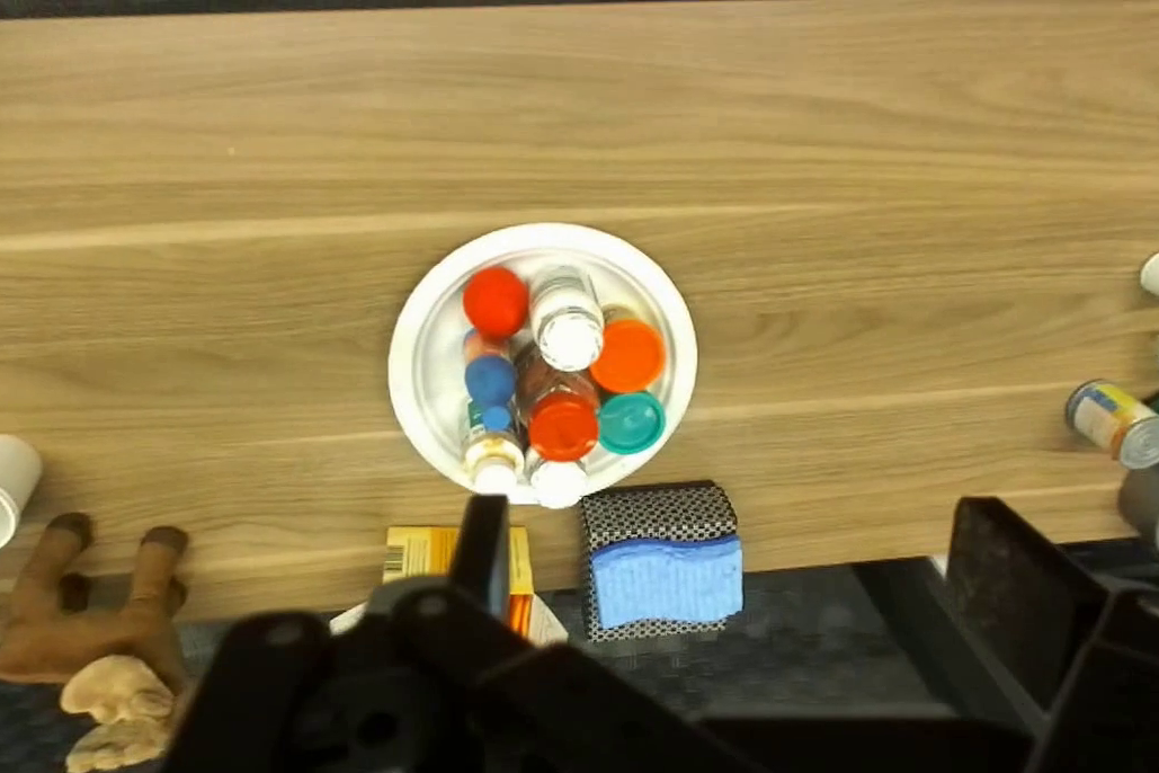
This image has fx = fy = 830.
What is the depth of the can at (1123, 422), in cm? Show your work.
Real size ≈ 4.5 cm
Opposite edges: (1106, 450), (1138, 400)
Size in the image = √((1138 - 1106)² + (450 - 400)²) = 59 px
Depth = focal length × real size / size in the image = 830 × 4.5 / 59 = 63.3 cm
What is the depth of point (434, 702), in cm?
11.2
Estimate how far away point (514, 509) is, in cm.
66.7
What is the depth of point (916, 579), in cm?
75.5
